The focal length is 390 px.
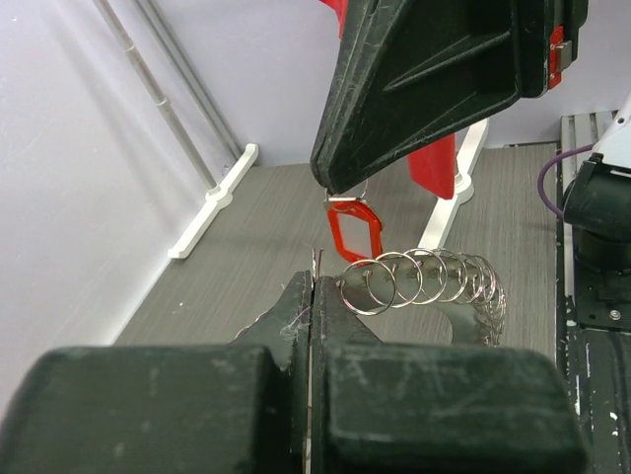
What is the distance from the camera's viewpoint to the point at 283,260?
69.2cm

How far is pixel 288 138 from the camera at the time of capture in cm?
92.6

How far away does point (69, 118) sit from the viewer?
0.66 m

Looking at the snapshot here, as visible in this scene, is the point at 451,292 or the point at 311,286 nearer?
the point at 311,286

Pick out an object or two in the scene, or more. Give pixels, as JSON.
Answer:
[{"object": "red-headed key", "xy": [355, 230]}]

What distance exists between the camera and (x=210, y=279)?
0.73 m

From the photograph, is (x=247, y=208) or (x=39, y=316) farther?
(x=247, y=208)

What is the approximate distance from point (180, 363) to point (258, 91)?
34.96 inches

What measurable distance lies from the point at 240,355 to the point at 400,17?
11.6 cm

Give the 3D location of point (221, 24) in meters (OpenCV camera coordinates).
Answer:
(-0.186, -0.422, 0.755)

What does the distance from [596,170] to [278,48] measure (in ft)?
1.95

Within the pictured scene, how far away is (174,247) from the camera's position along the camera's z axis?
81.0 centimetres

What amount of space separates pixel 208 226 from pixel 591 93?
0.75 meters

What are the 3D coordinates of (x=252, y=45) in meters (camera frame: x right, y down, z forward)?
(-0.126, -0.385, 0.768)

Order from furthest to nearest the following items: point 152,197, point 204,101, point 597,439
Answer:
point 204,101 → point 152,197 → point 597,439

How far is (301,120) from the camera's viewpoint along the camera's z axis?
86.9 cm

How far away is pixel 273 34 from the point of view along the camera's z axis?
732mm

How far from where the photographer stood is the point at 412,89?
13.2cm
